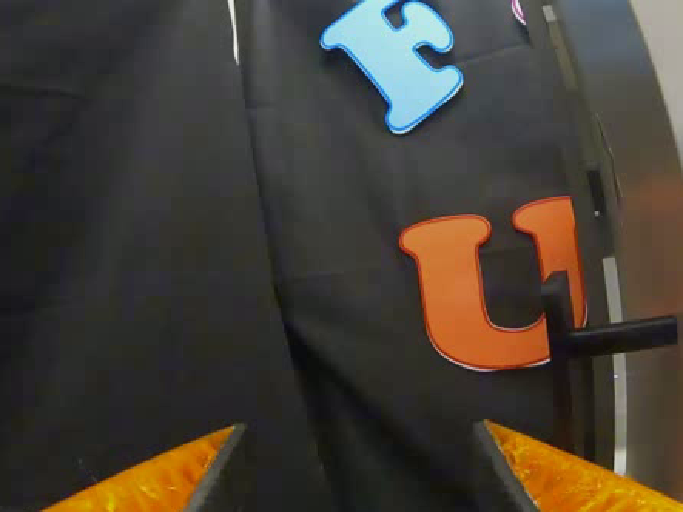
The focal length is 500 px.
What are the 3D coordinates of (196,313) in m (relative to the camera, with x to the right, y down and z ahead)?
(-0.228, 0.106, 0.749)

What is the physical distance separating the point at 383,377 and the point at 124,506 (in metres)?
0.775

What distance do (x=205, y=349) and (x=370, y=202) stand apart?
15.50 inches

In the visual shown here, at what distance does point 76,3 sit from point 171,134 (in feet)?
1.014

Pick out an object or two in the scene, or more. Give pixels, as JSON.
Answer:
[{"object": "black handle", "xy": [612, 333]}]

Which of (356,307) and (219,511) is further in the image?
(356,307)

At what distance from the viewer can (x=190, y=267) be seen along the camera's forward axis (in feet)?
2.472

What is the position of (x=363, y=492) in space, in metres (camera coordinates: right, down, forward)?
(0.034, 0.537, 0.878)

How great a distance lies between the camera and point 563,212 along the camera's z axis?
726 millimetres

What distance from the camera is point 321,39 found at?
860mm

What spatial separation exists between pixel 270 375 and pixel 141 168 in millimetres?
443

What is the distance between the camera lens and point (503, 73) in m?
0.734

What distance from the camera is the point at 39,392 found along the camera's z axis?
54.6cm

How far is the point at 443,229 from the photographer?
2.608ft

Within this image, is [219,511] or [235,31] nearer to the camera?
[219,511]

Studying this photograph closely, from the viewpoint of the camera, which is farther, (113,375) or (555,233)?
(555,233)

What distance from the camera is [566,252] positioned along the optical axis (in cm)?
73.2

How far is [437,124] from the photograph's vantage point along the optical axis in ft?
2.592
